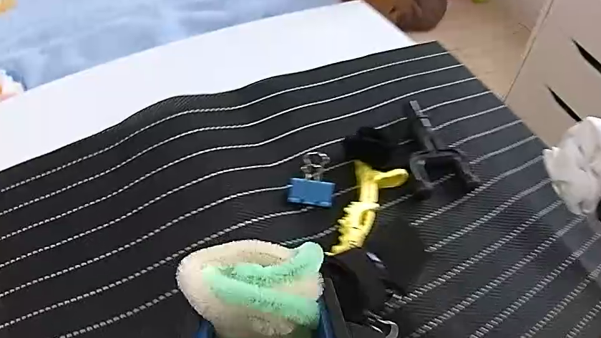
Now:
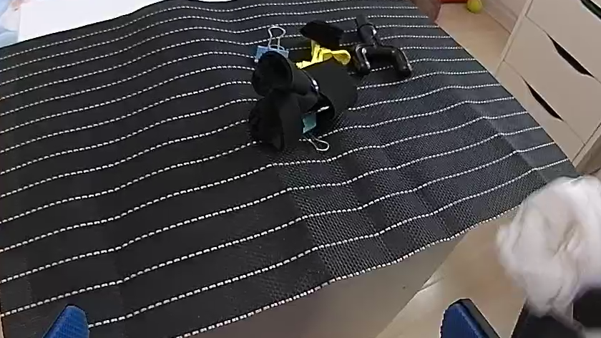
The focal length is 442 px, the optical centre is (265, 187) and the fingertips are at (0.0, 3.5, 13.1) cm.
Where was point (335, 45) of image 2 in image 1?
[387, 164]
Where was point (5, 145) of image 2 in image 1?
out of view
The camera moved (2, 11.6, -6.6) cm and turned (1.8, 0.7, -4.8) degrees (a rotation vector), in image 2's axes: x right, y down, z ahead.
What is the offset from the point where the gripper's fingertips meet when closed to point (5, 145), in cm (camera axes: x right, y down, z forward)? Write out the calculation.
Match in image 1: out of view, so can't triangulate
Depth by eye ~ 26.6 cm
Right of the camera ~ -18.0 cm
Down from the camera ~ -2.9 cm
Offset = (right, down, depth) - fingertips = (-18.0, -2.9, 26.6) - (0.0, 3.5, 13.1) = (-18.0, -6.4, 13.5) cm
Between the fingers? no
